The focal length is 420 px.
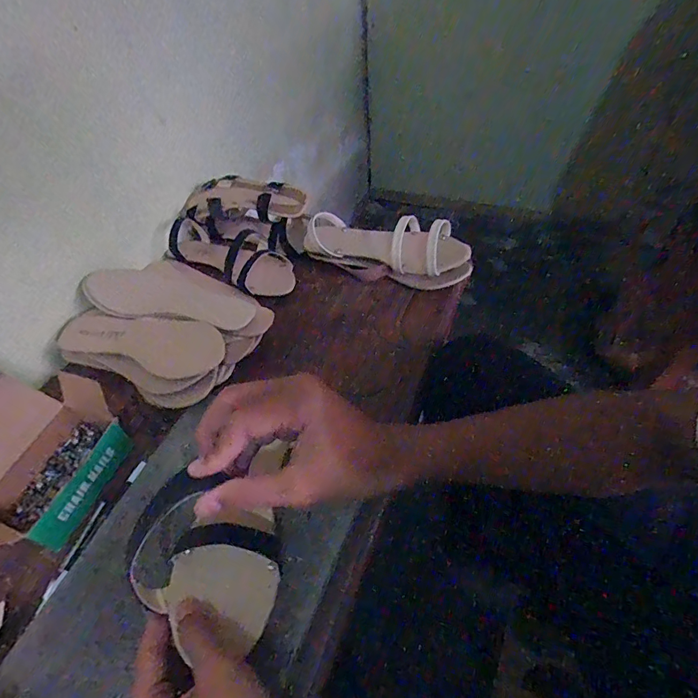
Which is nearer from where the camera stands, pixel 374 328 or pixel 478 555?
pixel 478 555

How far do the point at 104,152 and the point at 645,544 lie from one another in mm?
719

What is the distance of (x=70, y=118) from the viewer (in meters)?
0.500

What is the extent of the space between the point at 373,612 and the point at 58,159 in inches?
23.43

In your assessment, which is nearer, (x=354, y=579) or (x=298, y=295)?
(x=354, y=579)

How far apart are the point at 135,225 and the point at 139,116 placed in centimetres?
14.6

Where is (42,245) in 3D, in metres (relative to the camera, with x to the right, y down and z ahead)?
(-0.366, -0.124, 0.499)

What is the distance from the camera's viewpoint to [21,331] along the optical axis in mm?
484

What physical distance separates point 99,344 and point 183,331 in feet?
0.342

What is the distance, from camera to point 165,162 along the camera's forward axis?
631mm

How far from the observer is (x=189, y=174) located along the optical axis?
2.204 feet

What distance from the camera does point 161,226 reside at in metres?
0.649

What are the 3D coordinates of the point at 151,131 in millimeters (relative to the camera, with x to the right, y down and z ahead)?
(-284, -313, 600)

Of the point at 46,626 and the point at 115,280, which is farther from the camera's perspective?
the point at 115,280

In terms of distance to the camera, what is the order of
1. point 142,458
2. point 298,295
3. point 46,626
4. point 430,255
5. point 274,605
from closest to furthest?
point 274,605, point 46,626, point 142,458, point 430,255, point 298,295

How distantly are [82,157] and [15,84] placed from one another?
9.9cm

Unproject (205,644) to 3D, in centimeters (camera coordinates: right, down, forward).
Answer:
(-9.6, 19.9, 28.1)

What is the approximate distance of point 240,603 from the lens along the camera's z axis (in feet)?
0.997

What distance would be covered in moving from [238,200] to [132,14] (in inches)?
9.92

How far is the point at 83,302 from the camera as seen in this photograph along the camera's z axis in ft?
1.737

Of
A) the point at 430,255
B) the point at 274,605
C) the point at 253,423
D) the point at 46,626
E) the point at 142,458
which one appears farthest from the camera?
the point at 430,255

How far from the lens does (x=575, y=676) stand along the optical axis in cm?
29.6

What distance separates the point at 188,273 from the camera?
0.604 m
